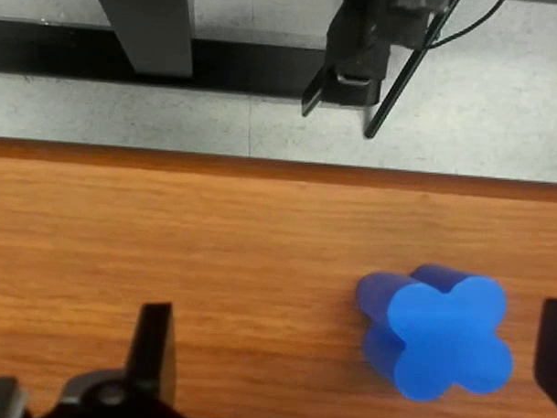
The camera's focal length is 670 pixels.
- nearer the camera? the spot at (x=286, y=282) or the spot at (x=142, y=104)
- the spot at (x=286, y=282)
- How much distance separates the camera from the spot at (x=404, y=36), in inches? Roughly is fine. Write numbers in words.
- ten inches
- How far off is the spot at (x=404, y=36) from the spot at (x=556, y=44), in inches? Roughly is fine. Write numbers in words.
- thirty-three inches
- Which has more distance from the camera: the spot at (x=319, y=9) or the spot at (x=482, y=405)?
- the spot at (x=319, y=9)
- How far away from the viewer does the spot at (x=556, y=44) sit, in inches? Roughly is fine. Write numbers in words.
- forty inches
